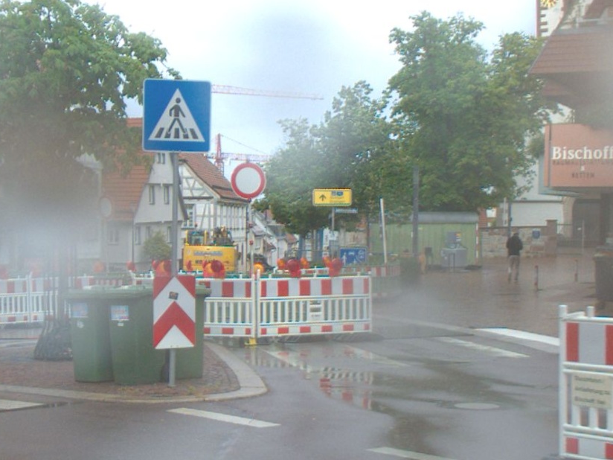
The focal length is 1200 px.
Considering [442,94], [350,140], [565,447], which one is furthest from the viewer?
[442,94]

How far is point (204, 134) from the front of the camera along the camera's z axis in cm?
1299

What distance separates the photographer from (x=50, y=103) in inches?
730

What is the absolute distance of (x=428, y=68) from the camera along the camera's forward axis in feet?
200

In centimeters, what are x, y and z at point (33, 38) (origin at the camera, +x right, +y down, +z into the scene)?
(-381, -255, 1651)

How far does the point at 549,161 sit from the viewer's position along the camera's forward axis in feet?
111

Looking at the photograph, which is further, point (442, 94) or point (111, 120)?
point (442, 94)

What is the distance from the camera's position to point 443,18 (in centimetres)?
6016

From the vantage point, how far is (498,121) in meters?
59.9

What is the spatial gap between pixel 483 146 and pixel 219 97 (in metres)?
47.5

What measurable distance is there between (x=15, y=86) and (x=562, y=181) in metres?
20.6

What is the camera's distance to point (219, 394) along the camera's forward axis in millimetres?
12865

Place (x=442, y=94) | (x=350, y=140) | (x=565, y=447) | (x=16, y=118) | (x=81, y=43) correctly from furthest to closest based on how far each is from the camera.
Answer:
(x=442, y=94) > (x=350, y=140) > (x=16, y=118) > (x=81, y=43) > (x=565, y=447)

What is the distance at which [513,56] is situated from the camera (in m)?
62.1

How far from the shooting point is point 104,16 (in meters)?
17.1

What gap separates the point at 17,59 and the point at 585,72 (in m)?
21.1

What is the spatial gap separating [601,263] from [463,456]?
20820 millimetres

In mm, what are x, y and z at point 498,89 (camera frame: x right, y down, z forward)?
(9137, -6395, 58925)

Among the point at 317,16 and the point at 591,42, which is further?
the point at 591,42

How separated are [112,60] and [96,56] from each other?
0.23 meters

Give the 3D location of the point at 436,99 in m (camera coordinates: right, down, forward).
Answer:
(6.32, -6.11, 60.13)

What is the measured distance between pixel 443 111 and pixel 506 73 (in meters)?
3.60

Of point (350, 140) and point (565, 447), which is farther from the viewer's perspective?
point (350, 140)
